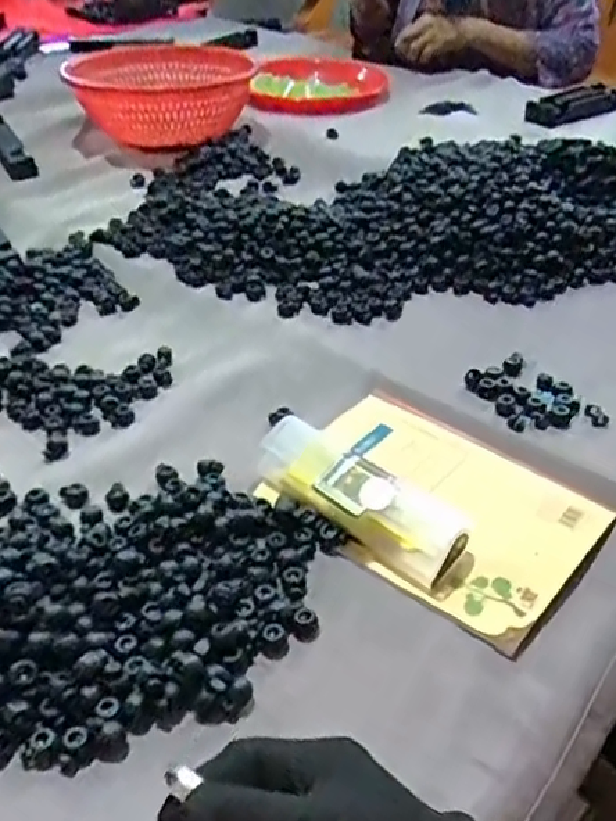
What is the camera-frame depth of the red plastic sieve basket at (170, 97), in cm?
112.4
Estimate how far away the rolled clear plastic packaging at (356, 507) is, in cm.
52.3
